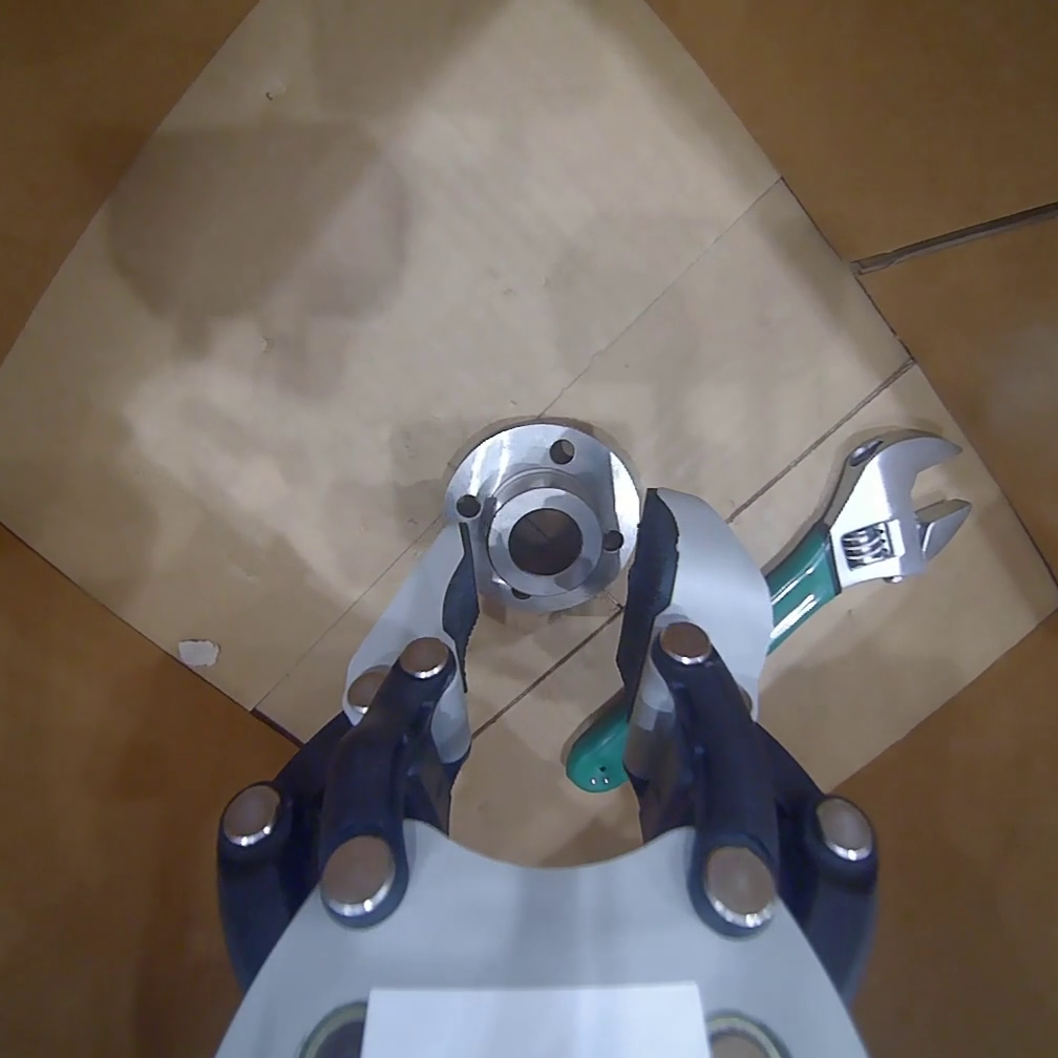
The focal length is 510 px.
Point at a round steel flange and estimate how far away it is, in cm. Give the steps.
Pixel: (537, 525)
Edge pixels: (508, 428), (587, 601)
Size in the image = sqrt((587 - 508)^2 + (601 - 428)^2) = 190 px
Physical size ≈ 5.4 cm
Depth = focal length * physical size / size in the image = 510 * 5.4 / 190 = 14.5 cm
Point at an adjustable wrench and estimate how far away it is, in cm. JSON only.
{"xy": [858, 547], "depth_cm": 14.6}
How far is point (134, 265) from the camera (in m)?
0.124
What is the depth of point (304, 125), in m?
0.117
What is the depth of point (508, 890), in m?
0.058
